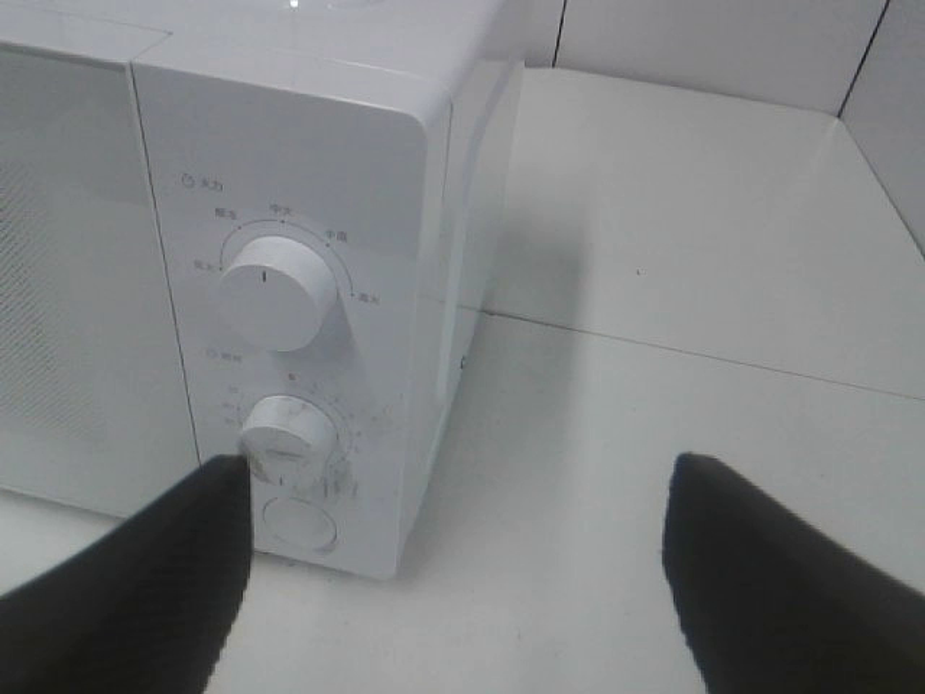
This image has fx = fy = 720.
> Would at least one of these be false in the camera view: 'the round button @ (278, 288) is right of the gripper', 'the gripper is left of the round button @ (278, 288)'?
yes
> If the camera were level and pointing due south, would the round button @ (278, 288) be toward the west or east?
east
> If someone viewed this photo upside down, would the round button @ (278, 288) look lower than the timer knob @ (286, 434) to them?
yes
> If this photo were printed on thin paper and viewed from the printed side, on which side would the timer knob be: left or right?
left
